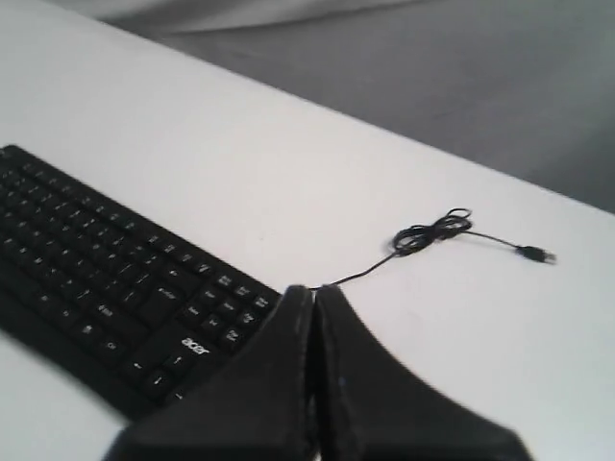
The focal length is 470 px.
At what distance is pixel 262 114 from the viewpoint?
2.220 feet

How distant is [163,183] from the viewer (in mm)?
529

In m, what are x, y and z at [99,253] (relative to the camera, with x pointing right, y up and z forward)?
(-0.178, -0.036, 0.409)

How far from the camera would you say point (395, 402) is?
6.4 centimetres

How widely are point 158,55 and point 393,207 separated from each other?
0.48 meters

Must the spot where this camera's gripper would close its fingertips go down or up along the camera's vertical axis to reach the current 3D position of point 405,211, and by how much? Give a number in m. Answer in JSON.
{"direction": "up", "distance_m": 0.033}

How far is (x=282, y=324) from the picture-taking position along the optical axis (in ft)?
0.30

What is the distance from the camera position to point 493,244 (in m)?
0.53

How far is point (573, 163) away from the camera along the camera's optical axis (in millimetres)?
1052

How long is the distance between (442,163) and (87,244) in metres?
0.45

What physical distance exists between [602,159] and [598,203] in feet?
0.36

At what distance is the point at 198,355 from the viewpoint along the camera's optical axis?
34.8 centimetres

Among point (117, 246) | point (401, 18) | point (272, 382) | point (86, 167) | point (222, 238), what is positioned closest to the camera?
point (272, 382)

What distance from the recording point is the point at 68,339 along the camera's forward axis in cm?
34.9

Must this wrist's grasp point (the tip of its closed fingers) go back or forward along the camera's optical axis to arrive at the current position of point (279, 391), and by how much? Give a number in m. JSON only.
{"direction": "back", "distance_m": 0.052}

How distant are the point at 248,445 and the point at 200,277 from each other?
36.3 centimetres

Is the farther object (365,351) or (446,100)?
(446,100)

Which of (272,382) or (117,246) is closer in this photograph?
(272,382)

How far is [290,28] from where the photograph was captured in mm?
1150

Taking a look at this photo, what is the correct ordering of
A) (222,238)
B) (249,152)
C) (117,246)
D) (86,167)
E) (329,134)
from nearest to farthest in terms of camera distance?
(117,246)
(222,238)
(86,167)
(249,152)
(329,134)

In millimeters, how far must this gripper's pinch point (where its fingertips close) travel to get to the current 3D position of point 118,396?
259

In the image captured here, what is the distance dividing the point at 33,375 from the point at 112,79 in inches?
18.74

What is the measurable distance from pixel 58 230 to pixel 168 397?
195 millimetres

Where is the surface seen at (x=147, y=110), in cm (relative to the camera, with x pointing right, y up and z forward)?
(-21.4, 13.5, 63.9)

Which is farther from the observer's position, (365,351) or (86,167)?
(86,167)

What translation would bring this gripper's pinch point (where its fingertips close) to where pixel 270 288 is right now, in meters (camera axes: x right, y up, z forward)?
(-0.032, -0.032, 0.284)

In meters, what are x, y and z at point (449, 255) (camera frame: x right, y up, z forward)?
(0.151, -0.047, 0.504)
